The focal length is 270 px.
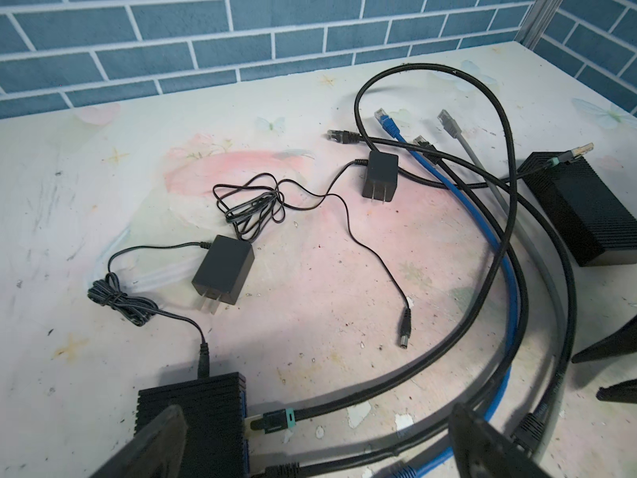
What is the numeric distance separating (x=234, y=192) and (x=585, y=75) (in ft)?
2.43

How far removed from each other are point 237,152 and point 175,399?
0.890ft

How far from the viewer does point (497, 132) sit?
419mm

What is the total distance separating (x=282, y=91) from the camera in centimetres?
43.9

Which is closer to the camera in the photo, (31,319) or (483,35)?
(31,319)

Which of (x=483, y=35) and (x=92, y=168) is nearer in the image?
(x=92, y=168)

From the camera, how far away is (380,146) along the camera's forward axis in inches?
14.92

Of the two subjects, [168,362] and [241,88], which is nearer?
[168,362]

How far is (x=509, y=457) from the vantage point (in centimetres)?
6.2

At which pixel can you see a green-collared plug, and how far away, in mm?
(273,423), 173 mm

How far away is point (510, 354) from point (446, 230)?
0.430 feet

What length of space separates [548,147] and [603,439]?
1.172 feet

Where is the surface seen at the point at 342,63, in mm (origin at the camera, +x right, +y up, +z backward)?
(44, 304, -528)

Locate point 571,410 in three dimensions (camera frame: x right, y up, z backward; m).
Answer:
(0.205, -0.129, -0.209)

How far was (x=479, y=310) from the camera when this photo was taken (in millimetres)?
244

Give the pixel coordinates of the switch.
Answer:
(190,413)

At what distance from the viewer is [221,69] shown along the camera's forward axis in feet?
1.49

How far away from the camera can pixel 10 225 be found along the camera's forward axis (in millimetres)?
268

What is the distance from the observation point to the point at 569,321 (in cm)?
23.7
